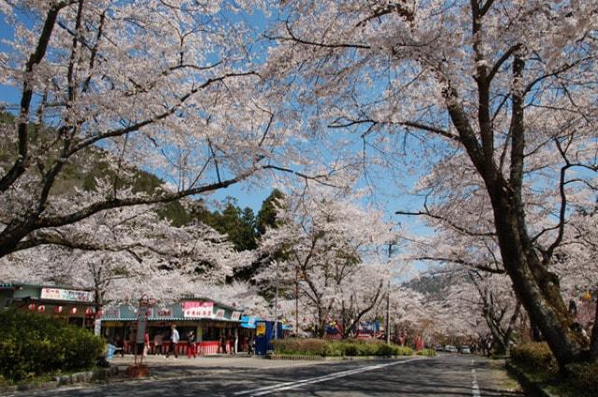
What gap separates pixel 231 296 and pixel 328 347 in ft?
54.3

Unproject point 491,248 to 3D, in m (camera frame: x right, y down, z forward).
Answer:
(8.35, 2.19, 20.47)

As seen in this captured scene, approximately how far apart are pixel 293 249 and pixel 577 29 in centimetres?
2463

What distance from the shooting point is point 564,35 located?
6.04m

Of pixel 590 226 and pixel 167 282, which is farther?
pixel 167 282

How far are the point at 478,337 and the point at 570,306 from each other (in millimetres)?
60929

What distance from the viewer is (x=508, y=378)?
1480 cm

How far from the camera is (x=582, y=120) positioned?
447 inches

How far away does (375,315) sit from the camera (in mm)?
45281

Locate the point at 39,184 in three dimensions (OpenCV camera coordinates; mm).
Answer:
(-6174, -334, 11211)

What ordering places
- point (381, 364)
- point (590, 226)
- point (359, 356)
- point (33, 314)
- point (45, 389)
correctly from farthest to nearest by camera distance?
point (359, 356) > point (381, 364) > point (590, 226) > point (33, 314) > point (45, 389)

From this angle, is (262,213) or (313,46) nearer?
(313,46)

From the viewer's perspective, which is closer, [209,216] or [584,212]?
[584,212]

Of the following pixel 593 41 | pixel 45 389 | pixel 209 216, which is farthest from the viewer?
pixel 209 216

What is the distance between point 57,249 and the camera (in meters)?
17.0

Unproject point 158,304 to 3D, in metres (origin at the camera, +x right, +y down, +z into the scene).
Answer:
(-7.64, 5.74, 25.59)

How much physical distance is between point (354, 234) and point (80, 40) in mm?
22705

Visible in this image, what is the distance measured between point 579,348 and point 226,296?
35.8 m

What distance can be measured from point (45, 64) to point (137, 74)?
174cm

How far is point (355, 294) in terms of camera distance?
34.4 meters

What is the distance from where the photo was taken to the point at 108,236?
14.3 m

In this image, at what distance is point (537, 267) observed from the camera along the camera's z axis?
8.93 metres

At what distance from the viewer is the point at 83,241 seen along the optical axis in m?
11.1
